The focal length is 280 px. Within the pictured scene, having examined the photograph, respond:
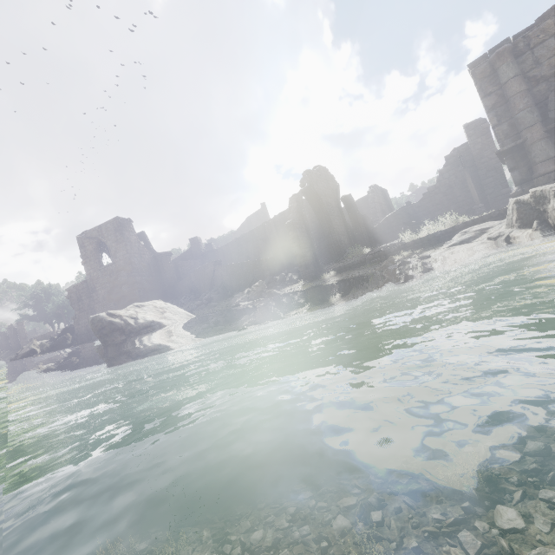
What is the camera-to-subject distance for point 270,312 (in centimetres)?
1127

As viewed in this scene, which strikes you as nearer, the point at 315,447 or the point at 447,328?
the point at 315,447

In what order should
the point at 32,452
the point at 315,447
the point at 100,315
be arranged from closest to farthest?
the point at 315,447 → the point at 32,452 → the point at 100,315

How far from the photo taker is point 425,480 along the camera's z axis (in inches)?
93.4

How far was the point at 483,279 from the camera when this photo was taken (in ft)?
17.2

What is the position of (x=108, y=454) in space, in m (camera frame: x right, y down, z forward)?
(-3.16, 3.32, 5.19)

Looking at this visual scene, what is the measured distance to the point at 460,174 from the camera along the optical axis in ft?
67.4

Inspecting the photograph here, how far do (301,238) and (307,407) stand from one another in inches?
518

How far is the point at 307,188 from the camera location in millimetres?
19422

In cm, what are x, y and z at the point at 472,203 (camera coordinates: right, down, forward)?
(1429, -544, 2038)

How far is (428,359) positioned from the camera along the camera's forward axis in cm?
459

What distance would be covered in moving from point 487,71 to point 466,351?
1234 cm

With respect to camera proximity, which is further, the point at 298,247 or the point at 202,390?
the point at 298,247

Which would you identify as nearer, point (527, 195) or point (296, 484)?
point (296, 484)

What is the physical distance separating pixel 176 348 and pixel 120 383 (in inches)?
107

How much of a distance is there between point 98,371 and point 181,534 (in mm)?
11473

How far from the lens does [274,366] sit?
300 inches

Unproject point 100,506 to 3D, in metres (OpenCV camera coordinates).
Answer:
(-2.25, 2.91, 3.52)

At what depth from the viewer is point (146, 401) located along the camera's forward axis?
8078 millimetres

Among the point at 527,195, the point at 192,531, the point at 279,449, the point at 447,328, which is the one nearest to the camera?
the point at 192,531

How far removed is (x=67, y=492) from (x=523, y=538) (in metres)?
5.48

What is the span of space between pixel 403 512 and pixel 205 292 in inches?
999

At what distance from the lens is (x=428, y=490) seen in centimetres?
227
